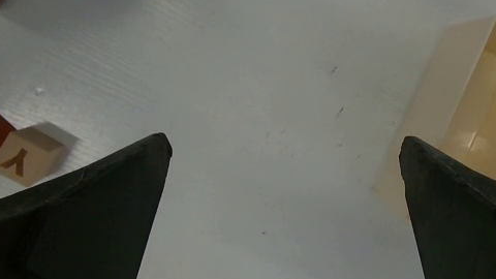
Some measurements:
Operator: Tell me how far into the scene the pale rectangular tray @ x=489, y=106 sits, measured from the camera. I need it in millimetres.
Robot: 369 mm.
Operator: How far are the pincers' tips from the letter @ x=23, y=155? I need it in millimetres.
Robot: 235 mm.
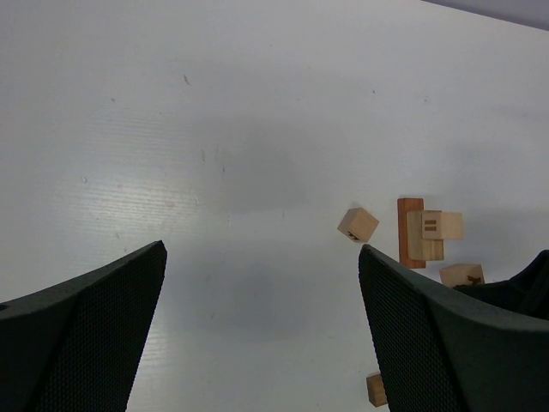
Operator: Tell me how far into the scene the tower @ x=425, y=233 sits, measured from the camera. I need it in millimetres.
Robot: 386 mm.
